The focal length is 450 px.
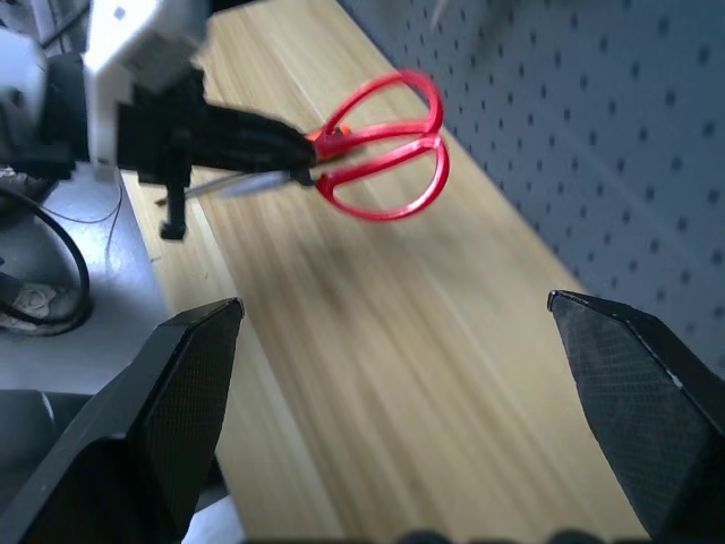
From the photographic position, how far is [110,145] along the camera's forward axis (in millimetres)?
204

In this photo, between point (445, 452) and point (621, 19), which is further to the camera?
point (445, 452)

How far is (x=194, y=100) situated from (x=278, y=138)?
0.05 metres

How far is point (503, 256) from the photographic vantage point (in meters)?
0.35

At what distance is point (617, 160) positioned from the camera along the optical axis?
0.26 m

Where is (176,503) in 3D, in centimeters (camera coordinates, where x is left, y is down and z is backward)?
(2.8, 3.6, -6.9)

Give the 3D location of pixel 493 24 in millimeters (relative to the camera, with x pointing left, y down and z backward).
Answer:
(-93, -169, -303)

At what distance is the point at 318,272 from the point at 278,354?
7.0 centimetres

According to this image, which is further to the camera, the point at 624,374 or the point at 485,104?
the point at 485,104

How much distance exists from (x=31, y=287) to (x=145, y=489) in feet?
3.88

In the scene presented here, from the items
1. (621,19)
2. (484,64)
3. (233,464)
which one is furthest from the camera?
(484,64)

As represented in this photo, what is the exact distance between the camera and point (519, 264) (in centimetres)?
34.5

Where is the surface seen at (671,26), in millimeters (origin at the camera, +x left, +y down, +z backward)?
(-146, -114, -205)

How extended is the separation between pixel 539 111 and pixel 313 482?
0.28 meters

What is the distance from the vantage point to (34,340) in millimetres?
1036

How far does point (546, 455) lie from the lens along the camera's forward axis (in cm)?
29.1

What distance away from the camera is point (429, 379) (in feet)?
1.00

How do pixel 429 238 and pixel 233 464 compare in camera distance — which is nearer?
pixel 233 464

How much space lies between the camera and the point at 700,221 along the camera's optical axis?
23.4cm

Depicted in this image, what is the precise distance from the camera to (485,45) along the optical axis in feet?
1.05

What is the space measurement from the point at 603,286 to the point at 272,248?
0.806ft

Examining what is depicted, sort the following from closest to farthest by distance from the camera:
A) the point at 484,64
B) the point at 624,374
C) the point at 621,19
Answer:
1. the point at 624,374
2. the point at 621,19
3. the point at 484,64

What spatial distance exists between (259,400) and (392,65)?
35.6 centimetres
